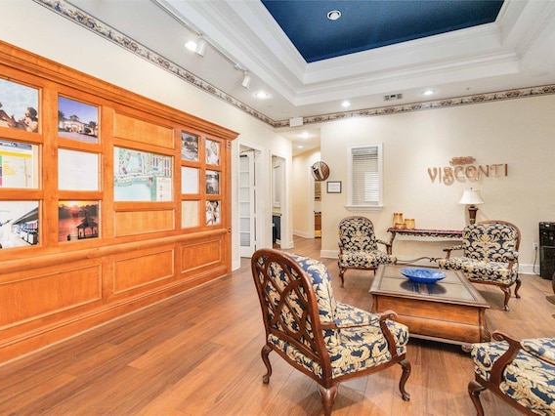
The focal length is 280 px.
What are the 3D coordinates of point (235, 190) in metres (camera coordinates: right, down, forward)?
(-0.79, -0.32, 5.23)

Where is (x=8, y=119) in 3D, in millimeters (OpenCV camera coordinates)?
(-2191, -718, 2232)

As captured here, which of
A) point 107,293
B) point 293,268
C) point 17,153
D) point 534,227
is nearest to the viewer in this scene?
point 293,268

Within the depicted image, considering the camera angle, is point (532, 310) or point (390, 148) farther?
point (390, 148)

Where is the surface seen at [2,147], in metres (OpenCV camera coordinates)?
(-2.22, -0.48, 2.21)

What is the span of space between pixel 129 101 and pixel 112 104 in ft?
0.62

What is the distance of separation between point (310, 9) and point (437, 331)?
4028 millimetres

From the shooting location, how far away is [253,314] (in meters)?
3.19

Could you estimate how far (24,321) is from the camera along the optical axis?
7.57 feet

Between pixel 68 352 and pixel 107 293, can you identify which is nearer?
pixel 68 352

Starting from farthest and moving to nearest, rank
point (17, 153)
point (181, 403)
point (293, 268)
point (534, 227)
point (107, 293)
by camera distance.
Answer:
point (534, 227) → point (107, 293) → point (17, 153) → point (181, 403) → point (293, 268)

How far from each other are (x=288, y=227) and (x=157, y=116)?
15.5 feet

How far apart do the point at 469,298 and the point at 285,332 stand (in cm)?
167

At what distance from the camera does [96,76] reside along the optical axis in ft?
9.47

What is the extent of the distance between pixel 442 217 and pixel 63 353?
19.3ft

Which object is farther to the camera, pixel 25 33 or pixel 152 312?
pixel 152 312

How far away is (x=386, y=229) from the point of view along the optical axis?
569 cm

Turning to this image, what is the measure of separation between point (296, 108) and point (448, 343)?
480cm

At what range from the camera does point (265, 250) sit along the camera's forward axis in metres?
1.70

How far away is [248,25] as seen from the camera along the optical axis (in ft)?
11.7

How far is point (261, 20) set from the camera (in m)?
3.70

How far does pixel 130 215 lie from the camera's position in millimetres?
3235

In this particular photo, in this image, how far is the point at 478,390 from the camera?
63.3 inches
